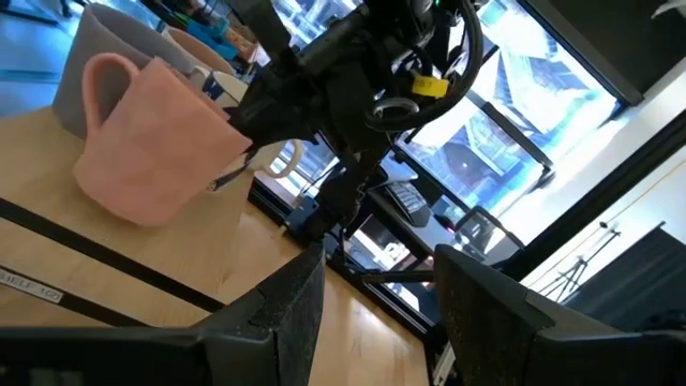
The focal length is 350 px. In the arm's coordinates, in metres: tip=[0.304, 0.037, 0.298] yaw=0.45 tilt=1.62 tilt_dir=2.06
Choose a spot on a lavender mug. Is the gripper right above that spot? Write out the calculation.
Lavender mug: at (102, 43)
Where the gripper would land: below the image
Error right in the image ≈ -0.211 m
Error up in the image ≈ 0.189 m
Image right, in the arm's axes = (cos(yaw), sin(yaw)) = (cos(0.45), sin(0.45)) = (0.900, 0.435)
Image up, in the arm's axes = (-sin(yaw), cos(yaw)) = (-0.435, 0.900)
Move = error right · image right + error up · image up = -0.211 · (0.900, 0.435) + 0.189 · (-0.435, 0.900) = (-0.272, 0.078) m
Goal = tip + move = (0.304, 0.037) + (-0.272, 0.078) = (0.032, 0.115) m
Length of the move = √((-0.272)² + 0.078²) = 0.283 m
Lined up (within 0.02 m)? 0.283 ≥ 0.02, so no
